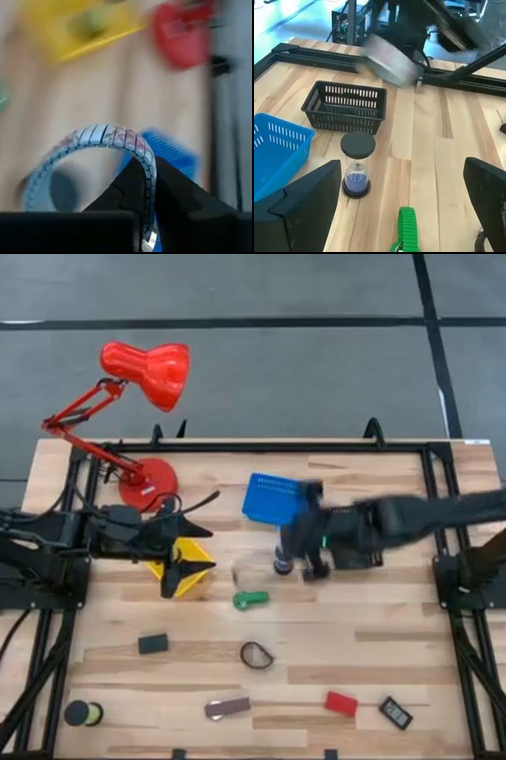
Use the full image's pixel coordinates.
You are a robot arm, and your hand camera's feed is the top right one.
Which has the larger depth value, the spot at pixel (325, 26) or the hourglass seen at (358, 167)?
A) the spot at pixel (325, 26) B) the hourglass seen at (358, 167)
A
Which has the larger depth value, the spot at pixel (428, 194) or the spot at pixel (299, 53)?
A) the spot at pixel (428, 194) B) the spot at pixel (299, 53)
B
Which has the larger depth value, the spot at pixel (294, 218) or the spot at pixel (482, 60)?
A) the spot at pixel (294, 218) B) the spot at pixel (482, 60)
B
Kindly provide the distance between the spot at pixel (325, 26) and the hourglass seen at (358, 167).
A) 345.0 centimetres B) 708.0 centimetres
A
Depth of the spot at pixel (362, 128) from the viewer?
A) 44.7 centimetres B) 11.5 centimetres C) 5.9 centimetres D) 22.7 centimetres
A
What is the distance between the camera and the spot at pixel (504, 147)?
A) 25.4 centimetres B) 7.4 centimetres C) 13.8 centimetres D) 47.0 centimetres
D
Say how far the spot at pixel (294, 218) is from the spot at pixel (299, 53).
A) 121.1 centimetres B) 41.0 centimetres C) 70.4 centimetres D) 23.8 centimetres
C
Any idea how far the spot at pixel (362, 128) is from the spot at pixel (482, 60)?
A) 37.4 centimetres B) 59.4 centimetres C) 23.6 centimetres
A
